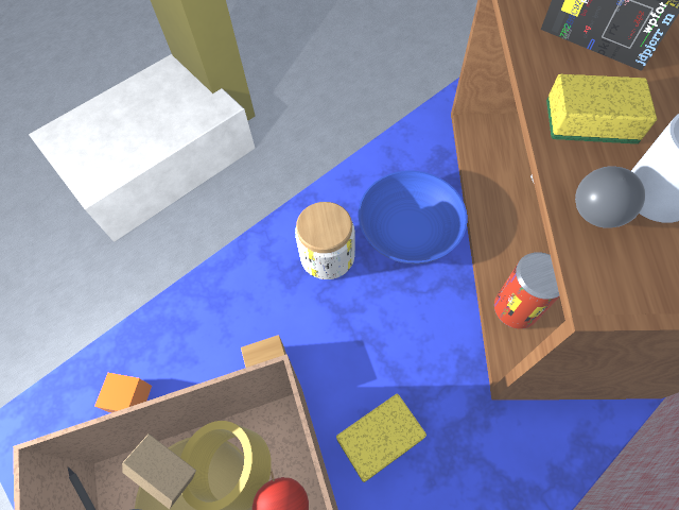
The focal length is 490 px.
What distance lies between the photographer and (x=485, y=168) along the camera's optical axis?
0.853 metres

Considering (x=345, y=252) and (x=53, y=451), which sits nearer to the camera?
(x=53, y=451)

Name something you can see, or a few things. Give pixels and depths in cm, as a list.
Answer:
- sponge [601,108]: 49.1 cm
- jar [326,240]: 69.6 cm
- bowl [412,217]: 82.3 cm
- box [158,471]: 50.8 cm

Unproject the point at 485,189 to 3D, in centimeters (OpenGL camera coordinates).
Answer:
(24.9, 11.1, -83.2)

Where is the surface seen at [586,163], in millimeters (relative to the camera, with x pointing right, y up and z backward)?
(256, 95, -507)

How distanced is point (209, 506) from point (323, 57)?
2192 millimetres

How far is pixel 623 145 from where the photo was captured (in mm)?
516

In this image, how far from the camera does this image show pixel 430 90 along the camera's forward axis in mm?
2226

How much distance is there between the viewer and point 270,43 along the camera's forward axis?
240.9 centimetres

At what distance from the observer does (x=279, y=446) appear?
66.2 cm

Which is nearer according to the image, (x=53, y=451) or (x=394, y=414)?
(x=53, y=451)

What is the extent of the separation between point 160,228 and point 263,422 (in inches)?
56.09

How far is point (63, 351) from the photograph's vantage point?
5.590ft

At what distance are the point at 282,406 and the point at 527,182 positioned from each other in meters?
0.546

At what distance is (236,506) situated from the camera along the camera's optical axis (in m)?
0.535

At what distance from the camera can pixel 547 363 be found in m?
0.517

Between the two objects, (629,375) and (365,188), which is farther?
(365,188)

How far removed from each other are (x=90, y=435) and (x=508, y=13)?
0.713 m
